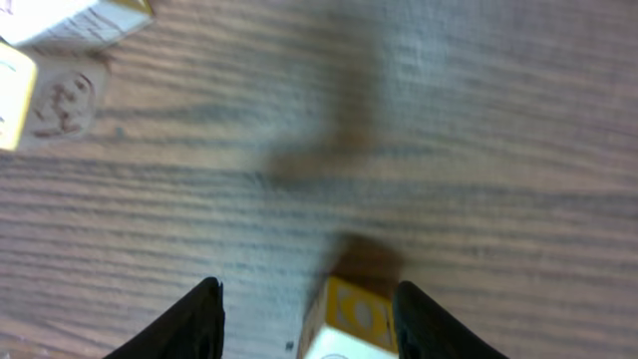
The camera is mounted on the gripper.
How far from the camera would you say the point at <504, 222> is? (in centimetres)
12.5 centimetres
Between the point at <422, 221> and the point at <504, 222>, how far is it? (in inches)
1.2 inches
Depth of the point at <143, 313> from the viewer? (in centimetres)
15.0 centimetres
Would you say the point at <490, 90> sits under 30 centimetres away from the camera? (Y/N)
Y
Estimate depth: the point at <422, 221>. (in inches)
5.0 inches
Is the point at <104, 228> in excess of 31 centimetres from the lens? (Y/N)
N
